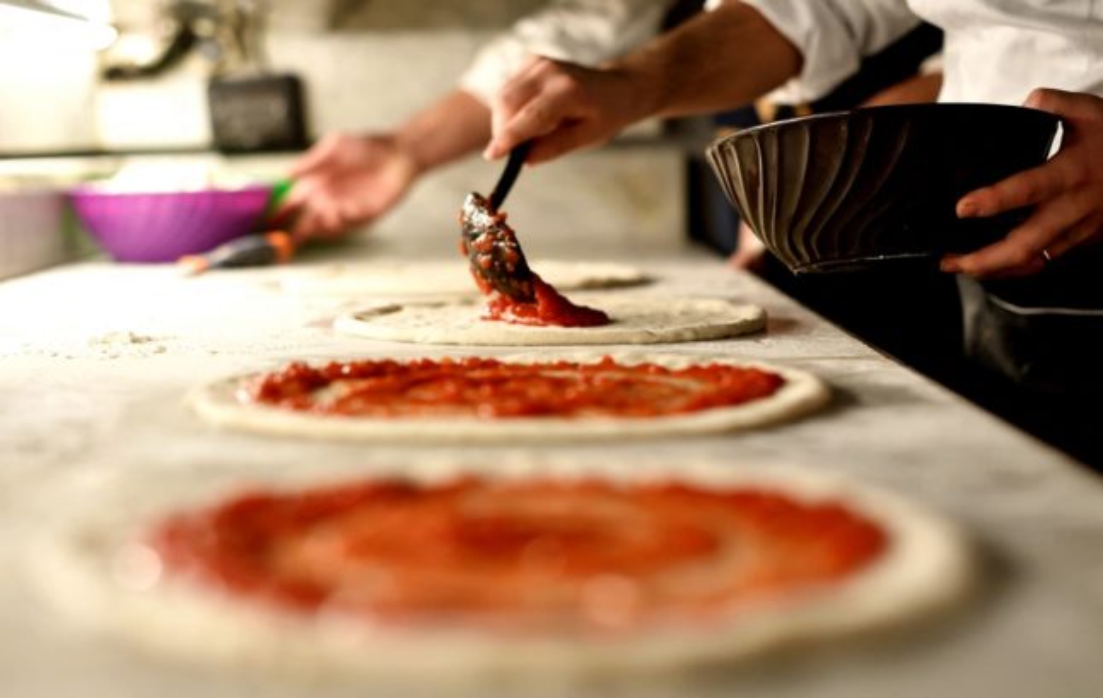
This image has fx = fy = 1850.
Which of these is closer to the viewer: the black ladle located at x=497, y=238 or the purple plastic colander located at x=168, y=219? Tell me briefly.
The black ladle.
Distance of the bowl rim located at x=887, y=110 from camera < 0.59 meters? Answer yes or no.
No.
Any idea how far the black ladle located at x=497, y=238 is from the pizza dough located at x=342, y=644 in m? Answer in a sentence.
I get 0.62 meters.
